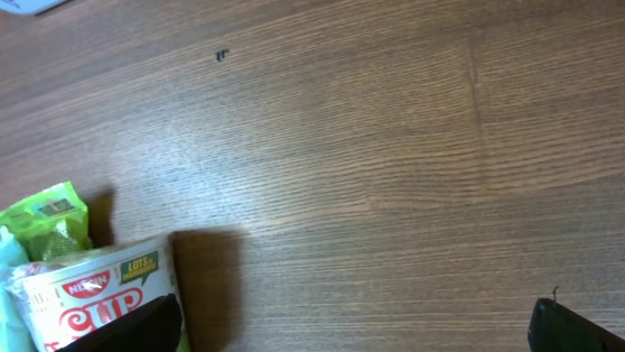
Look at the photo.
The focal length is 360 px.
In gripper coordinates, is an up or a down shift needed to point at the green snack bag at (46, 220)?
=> Down
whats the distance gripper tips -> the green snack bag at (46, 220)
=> Roughly 305 mm
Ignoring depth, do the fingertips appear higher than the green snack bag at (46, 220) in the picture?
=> No
